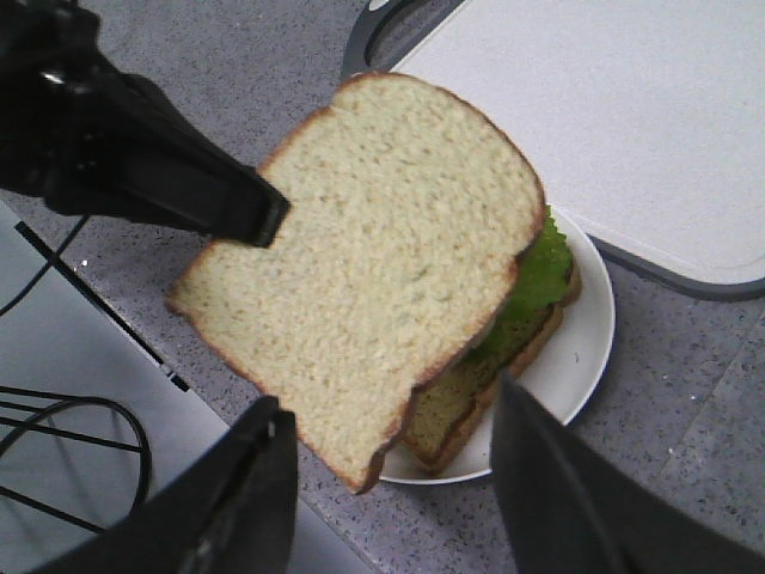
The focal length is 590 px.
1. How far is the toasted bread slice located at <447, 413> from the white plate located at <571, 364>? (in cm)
6.9 centimeters
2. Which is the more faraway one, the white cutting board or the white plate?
The white cutting board
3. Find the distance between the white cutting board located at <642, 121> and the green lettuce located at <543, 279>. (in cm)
16.3 centimeters
